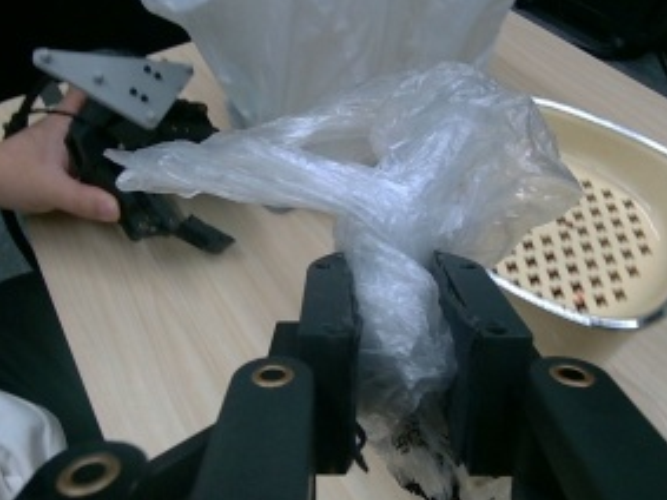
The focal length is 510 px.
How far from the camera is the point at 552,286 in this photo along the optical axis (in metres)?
0.261

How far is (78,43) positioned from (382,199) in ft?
4.688

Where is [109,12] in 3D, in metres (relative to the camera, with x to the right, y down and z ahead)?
(-0.546, -0.579, 1.266)

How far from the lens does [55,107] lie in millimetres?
362

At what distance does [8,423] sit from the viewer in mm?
329

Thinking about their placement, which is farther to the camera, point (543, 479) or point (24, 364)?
point (24, 364)

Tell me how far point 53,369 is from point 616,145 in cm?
41.9

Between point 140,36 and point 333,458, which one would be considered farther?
point 140,36

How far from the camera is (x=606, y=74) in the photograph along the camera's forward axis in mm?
557

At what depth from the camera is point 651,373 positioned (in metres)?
0.333

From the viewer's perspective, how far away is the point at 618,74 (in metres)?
0.557

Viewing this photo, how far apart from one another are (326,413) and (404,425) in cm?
2.0

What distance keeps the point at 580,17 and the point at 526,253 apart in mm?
1859

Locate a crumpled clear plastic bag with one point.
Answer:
(401, 213)

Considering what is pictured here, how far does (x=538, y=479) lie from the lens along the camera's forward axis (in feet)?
0.229

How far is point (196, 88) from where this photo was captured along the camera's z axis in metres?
0.557

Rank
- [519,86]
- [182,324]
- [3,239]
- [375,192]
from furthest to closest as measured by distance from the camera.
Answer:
[3,239] → [519,86] → [182,324] → [375,192]

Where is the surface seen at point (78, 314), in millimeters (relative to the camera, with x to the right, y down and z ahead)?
(-184, 47, 372)
